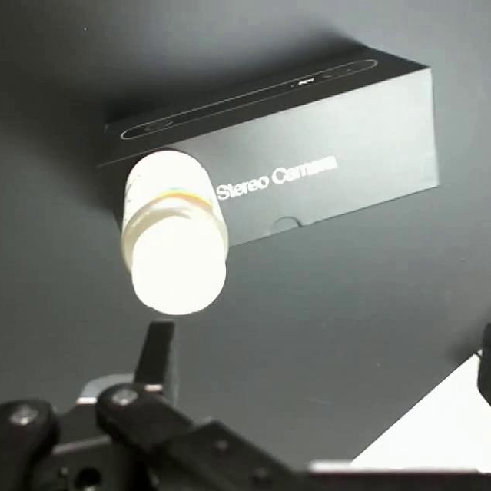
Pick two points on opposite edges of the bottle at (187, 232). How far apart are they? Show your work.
True size ~ 4.9 cm
Edge pixels: (122, 232), (227, 232)
Apparent size = 227 - 122 = 105 px
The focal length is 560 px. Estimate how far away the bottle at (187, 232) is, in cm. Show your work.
Depth = focal length * true size / apparent size = 560 * 4.9 / 105 = 26.1 cm
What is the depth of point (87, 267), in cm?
46.6
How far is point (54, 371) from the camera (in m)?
0.513
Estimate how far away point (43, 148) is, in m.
0.414
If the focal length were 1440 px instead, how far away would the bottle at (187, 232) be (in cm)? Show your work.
Depth = focal length * true size / apparent size = 1440 * 4.9 / 105 = 67.2 cm
